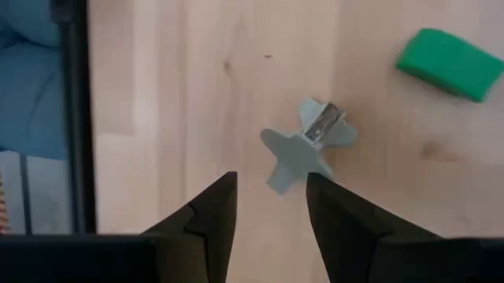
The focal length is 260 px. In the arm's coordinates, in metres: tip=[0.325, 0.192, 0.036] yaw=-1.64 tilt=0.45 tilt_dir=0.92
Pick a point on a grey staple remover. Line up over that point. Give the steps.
Grey staple remover: pixel (307, 145)
Going straight down, the gripper lands at: (295, 166)
Error right in the picture ≈ 0.008 m
Error up in the picture ≈ 0.014 m
Picture right, in the arm's axes = (cos(yaw), sin(yaw)) = (cos(-1.64), sin(-1.64)) = (-0.069, -0.998)
Picture up, in the arm's axes = (-sin(yaw), cos(yaw)) = (0.998, -0.069)
Move = error right × picture right + error up × picture up = 0.008 × (-0.069, -0.998) + 0.014 × (0.998, -0.069) = (0.013, -0.009) m
Goal = tip + move = (0.325, 0.192) + (0.013, -0.009) = (0.338, 0.183) m
Length of the move = √(0.013² + (-0.009)²) = 0.016 m
Lined up to begin with (within 0.02 m)? 0.016 < 0.02, so yes
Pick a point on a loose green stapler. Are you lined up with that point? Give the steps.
Loose green stapler: pixel (449, 53)
Going straight down, the gripper lands at: (295, 166)
Error right in the picture ≈ 0.065 m
Error up in the picture ≈ 0.056 m
Picture right, in the arm's axes = (cos(yaw), sin(yaw)) = (cos(-1.64), sin(-1.64)) = (-0.069, -0.998)
Picture up, in the arm's axes = (-sin(yaw), cos(yaw)) = (0.998, -0.069)
Move = error right × picture right + error up × picture up = 0.065 × (-0.069, -0.998) + 0.056 × (0.998, -0.069) = (0.051, -0.069) m
Goal = tip + move = (0.325, 0.192) + (0.051, -0.069) = (0.376, 0.123) m
Length of the move = √(0.051² + (-0.069)²) = 0.086 m
Lined up (within 0.02 m)? 0.086 ≥ 0.02, so no
